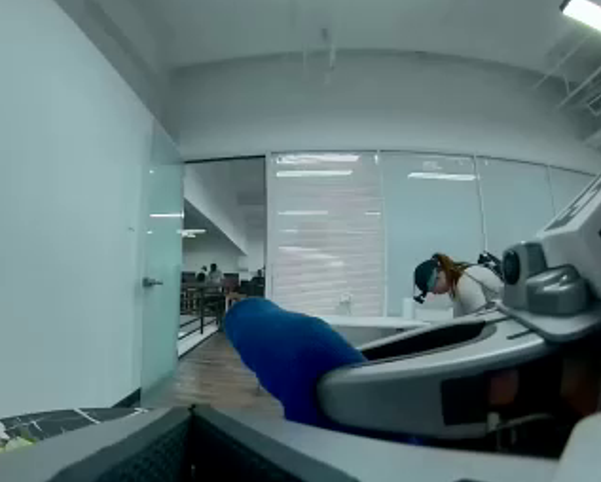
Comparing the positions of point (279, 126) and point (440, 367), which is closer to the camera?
point (440, 367)

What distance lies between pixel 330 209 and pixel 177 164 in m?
1.604

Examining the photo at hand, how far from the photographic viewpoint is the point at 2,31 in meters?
0.644

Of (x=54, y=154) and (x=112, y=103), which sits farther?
(x=112, y=103)

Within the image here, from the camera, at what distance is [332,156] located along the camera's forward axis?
120.61 inches

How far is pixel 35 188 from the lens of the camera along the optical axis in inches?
35.97

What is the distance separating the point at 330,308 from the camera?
2.789 m

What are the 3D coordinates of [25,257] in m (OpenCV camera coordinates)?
(-1.157, 0.055, 0.850)

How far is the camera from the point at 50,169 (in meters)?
1.013

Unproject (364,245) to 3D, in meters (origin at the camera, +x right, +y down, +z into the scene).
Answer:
(0.623, 0.043, 2.940)

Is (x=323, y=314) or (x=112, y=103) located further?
(x=323, y=314)

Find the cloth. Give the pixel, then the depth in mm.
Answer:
[291,352], 148 mm

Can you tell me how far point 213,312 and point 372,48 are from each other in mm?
4011

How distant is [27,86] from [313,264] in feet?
8.616

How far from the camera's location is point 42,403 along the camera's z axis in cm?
85.4

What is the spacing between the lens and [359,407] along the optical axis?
4.81 inches

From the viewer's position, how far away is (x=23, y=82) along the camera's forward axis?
80.8 centimetres

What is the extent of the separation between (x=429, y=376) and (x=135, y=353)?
222.0cm
